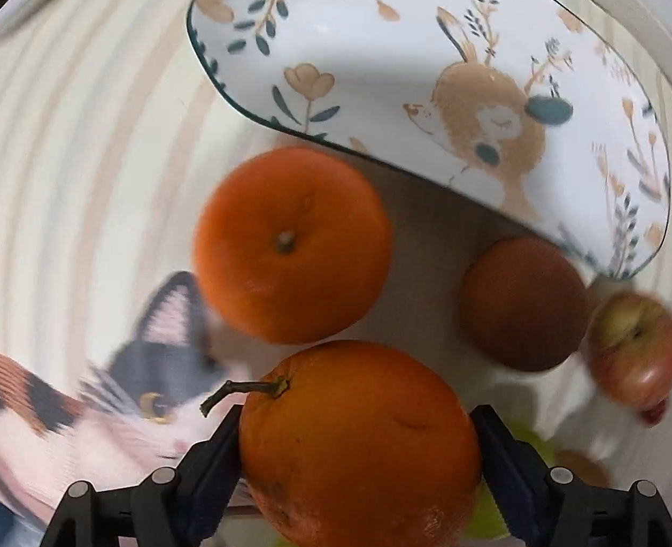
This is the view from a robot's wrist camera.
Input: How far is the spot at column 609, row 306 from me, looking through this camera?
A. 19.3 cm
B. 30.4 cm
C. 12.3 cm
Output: C
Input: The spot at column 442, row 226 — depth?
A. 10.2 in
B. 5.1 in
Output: B
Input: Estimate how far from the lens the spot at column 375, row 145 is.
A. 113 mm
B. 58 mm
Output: A
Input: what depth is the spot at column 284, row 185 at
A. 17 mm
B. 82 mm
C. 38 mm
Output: B
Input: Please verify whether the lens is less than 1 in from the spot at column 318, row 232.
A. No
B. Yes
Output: A
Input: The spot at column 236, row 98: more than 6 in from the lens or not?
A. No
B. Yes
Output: A
